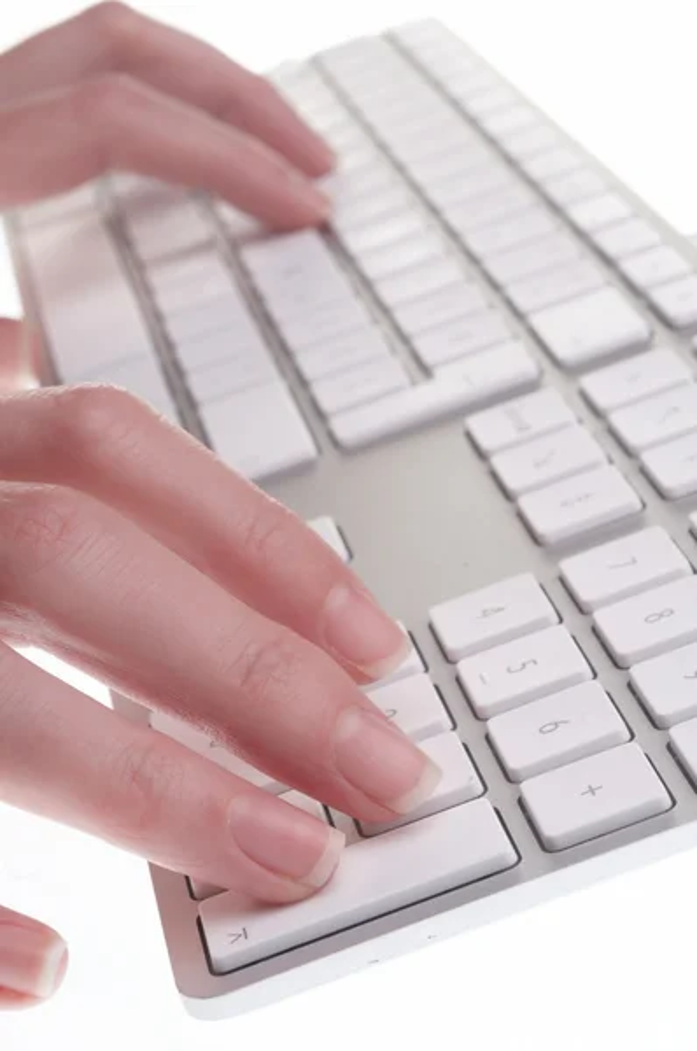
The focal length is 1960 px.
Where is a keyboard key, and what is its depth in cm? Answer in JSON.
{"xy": [365, 887], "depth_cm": 20.6}
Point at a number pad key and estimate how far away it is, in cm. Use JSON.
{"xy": [594, 797], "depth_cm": 20.6}
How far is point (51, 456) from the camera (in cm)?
25.5
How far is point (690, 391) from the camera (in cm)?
25.5
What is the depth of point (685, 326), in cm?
27.1
